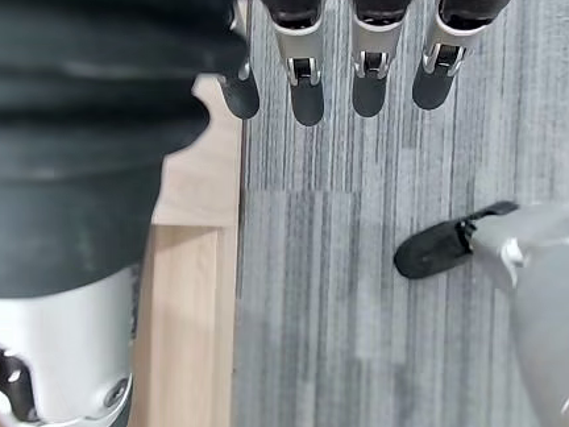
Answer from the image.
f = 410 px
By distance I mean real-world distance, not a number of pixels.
As the crow flies, the point at (82, 265) to the point at (470, 71) is 25 in.
The estimated depth of the point at (120, 21) from the camera is 2 in.
The actual distance between the point at (445, 349) and the point at (233, 71) is close to 24 in.
Relative to the camera, the point at (233, 71) sits at a depth of 3 in.
Relative to the camera, the point at (470, 71) is deeper than the point at (568, 272) by 13 in.
From the camera's viewpoint, the farther of the point at (560, 190) and the point at (82, 265) is the point at (560, 190).
The point at (445, 349) has a depth from the camera of 24 in.
